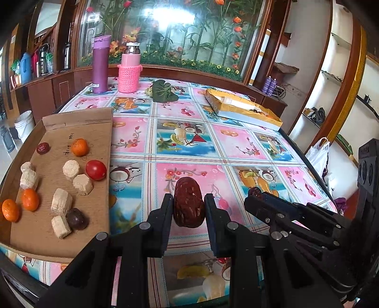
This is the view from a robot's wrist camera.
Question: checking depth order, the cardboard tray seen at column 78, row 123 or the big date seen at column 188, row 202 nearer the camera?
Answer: The big date

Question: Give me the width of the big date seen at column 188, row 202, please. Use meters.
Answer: Around 0.023 m

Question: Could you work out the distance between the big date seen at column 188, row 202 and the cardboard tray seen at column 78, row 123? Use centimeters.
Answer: Around 32.1 cm

